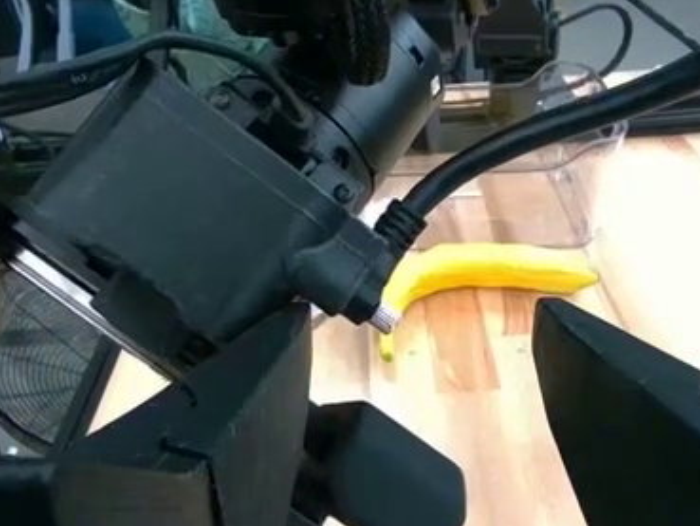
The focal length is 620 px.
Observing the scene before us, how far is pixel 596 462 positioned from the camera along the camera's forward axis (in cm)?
8.4

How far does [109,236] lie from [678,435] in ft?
0.36

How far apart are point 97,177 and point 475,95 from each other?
581mm

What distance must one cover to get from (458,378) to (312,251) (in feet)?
0.99

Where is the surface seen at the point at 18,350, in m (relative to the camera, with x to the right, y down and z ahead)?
(-0.625, 0.163, 1.197)

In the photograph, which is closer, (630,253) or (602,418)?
(602,418)

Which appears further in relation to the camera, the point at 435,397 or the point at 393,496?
the point at 435,397

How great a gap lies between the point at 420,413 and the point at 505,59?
1.262 feet

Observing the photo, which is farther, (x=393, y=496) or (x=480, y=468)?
(x=480, y=468)

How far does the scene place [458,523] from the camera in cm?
15.1

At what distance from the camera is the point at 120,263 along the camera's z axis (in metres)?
0.14

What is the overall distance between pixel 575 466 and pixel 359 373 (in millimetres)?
343

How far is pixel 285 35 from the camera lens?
0.533 feet

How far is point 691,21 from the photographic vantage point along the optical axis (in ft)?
10.12

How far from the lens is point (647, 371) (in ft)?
0.25

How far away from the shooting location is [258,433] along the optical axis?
0.245ft

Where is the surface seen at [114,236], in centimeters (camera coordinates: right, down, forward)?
(-4.9, -0.6, 13.2)

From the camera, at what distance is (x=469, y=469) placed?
36.3 cm

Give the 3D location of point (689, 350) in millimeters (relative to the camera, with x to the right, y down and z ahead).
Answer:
(233, 60, 416)

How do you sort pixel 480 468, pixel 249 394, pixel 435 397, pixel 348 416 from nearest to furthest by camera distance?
pixel 249 394 → pixel 348 416 → pixel 480 468 → pixel 435 397

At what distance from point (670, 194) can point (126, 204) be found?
0.55 m

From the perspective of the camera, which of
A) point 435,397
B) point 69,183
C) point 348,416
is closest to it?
point 69,183

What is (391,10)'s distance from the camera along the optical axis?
0.18m
